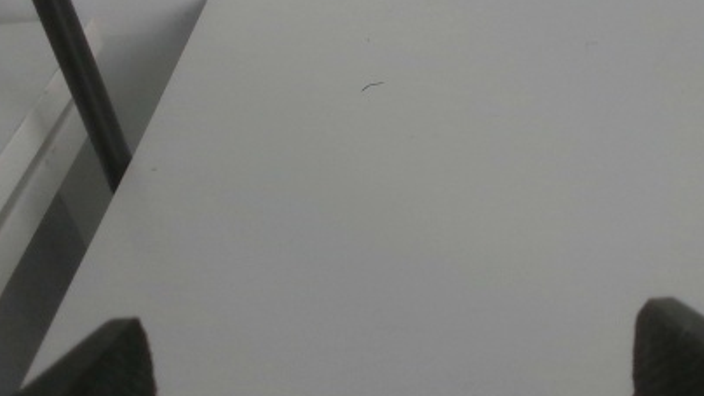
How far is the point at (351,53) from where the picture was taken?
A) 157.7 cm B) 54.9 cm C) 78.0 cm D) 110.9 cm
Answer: B)
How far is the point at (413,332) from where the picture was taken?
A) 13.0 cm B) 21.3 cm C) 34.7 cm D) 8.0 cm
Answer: C)
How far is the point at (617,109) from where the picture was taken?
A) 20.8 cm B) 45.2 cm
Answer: B)
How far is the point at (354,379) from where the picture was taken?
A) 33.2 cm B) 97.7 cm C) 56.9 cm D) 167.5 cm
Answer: A)
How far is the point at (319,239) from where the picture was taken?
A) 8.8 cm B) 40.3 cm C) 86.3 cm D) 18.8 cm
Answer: B)
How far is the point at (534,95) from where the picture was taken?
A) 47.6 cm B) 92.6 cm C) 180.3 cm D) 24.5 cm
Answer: A)
